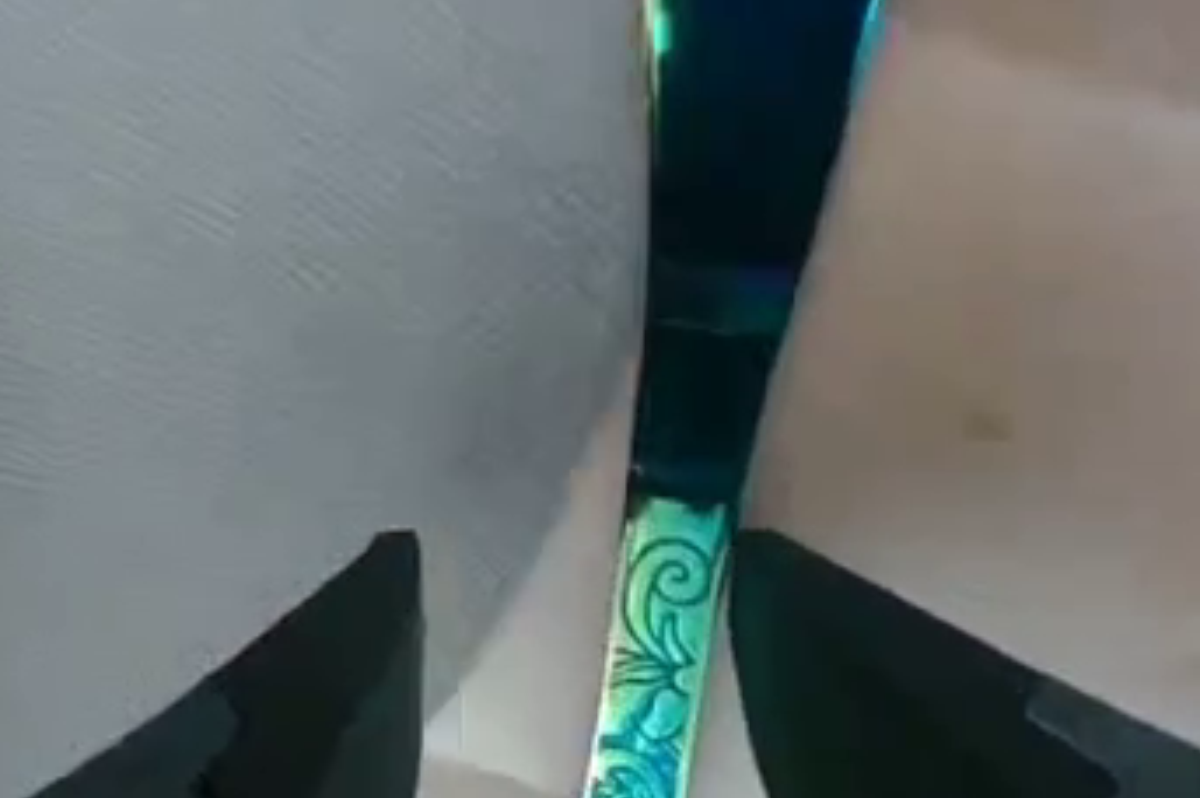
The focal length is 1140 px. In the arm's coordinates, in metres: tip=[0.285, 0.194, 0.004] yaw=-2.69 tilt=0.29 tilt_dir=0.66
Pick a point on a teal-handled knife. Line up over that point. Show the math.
Teal-handled knife: at (687, 481)
Going straight down, the gripper lands at: (597, 514)
Offset right in the image ≈ 0.009 m
Offset up in the image ≈ 0.005 m
Image right, in the arm's axes = (cos(yaw), sin(yaw)) = (cos(-2.69), sin(-2.69)) = (-0.900, -0.436)
Image up, in the arm's axes = (-sin(yaw), cos(yaw)) = (0.436, -0.900)
Move = offset right × image right + offset up × image up = 0.009 × (-0.900, -0.436) + 0.005 × (0.436, -0.900) = (-0.006, -0.008) m
Target = tip + move = (0.285, 0.194) + (-0.006, -0.008) = (0.279, 0.186) m
Distance to move = √((-0.006)² + (-0.008)²) = 0.010 m
Lined up before the move (within 0.02 m)? 0.010 < 0.02, so yes
